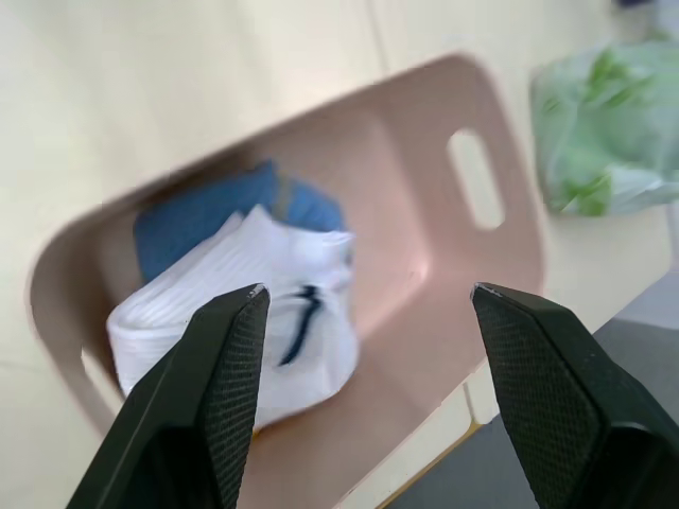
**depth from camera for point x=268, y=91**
approximately 10.0 in

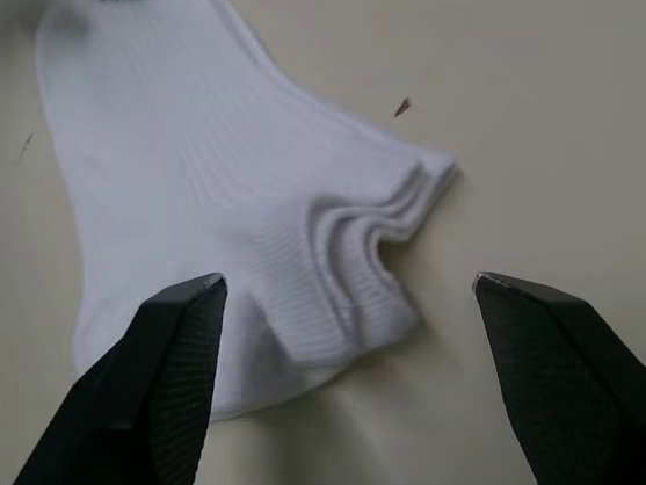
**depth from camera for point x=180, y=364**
approximately 2.8 in

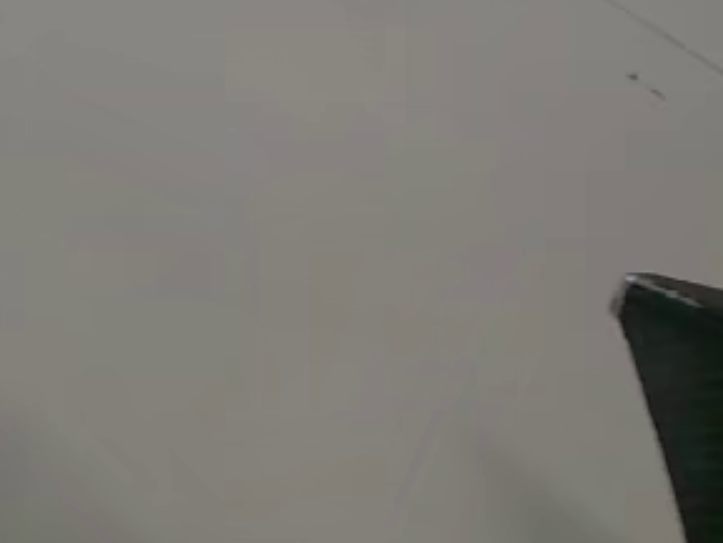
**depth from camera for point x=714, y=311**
approximately 3.5 in

